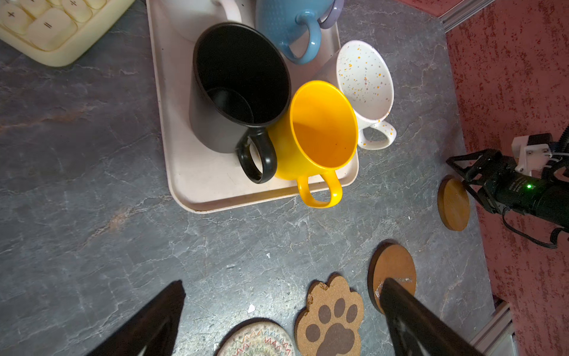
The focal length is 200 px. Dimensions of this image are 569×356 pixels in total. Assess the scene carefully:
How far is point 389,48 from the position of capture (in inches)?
16.37

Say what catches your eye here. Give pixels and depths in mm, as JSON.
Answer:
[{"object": "black cup", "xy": [240, 80], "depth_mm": 229}, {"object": "yellow cup", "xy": [323, 126], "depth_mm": 241}]

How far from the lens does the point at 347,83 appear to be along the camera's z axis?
28.8 centimetres

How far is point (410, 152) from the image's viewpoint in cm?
41.0

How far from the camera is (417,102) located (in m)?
0.44

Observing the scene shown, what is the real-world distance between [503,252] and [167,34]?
2.755 feet

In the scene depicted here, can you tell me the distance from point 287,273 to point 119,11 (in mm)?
330

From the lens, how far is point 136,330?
0.07 m

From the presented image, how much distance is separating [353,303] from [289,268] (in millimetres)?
122

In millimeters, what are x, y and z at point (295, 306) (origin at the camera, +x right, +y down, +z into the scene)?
(18, 162, 266)

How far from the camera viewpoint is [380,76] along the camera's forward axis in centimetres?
25.2

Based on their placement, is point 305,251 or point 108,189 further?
point 305,251

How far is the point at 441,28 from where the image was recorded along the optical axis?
52.1cm

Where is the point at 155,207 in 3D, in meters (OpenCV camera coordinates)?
(-0.133, 0.031, 0.209)

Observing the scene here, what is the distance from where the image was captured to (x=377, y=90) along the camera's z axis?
0.856 feet

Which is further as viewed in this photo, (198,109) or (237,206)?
(237,206)

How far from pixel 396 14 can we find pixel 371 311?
0.56 m
